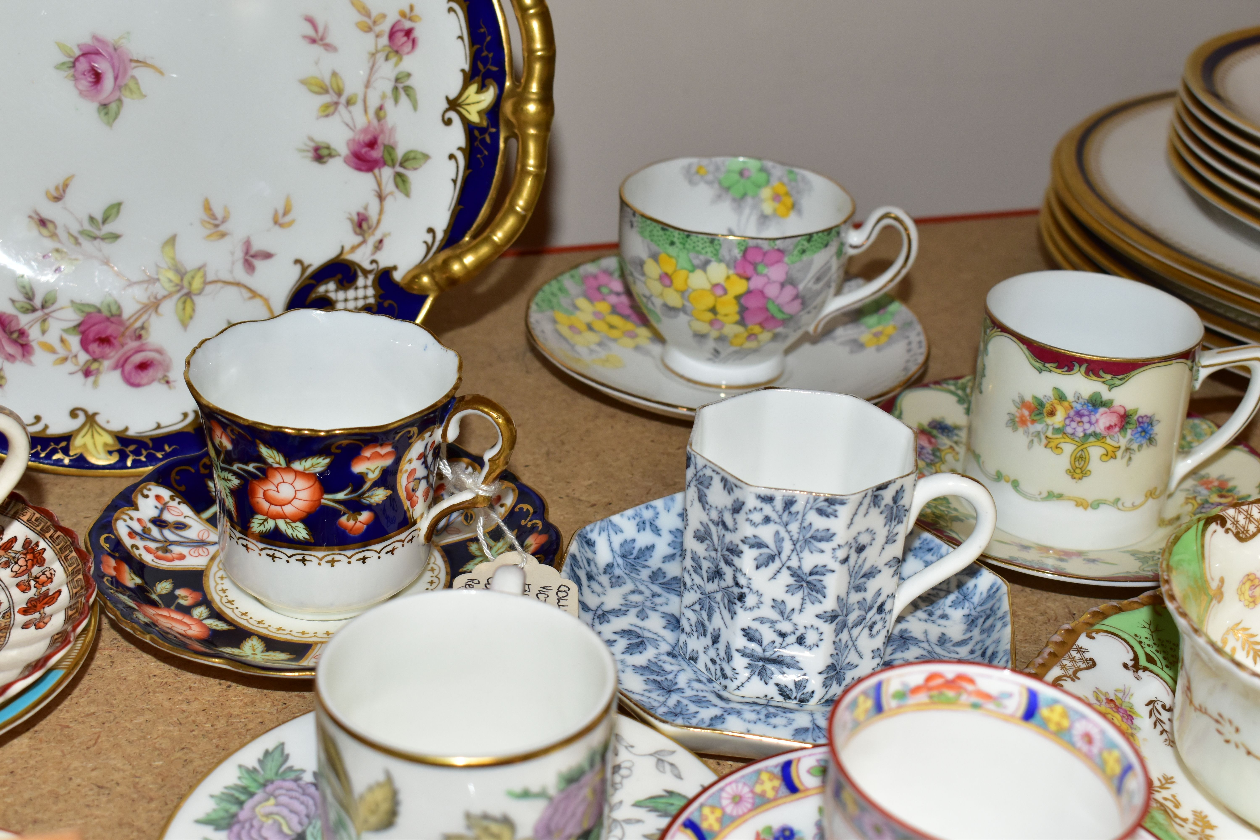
### Would a 5 centimetres slot accommodate the teacup with pink and yellow flowers near (742, 261) widthwise?
no

### How long is the plate with blue and gold rim near (228, 618) from one end to the other? Roughly is fine. Don't use digits.
twelve centimetres

### What's the real length of the blue and white chintz saucer near (684, 693), longest dimension? Roughly is fine. Don't use digits.
eleven centimetres

